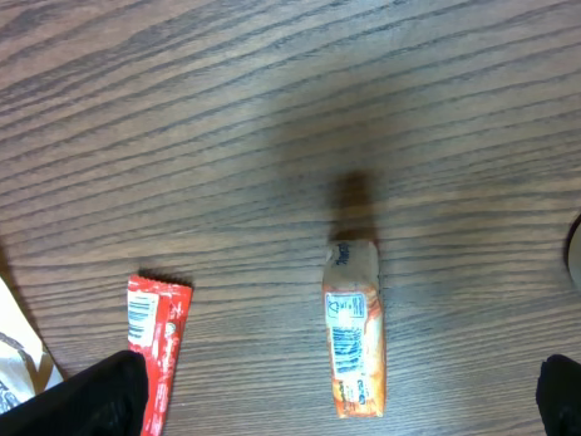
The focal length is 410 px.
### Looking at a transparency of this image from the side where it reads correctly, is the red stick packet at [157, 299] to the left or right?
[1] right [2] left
2

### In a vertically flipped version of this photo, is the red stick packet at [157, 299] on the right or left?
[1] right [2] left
2

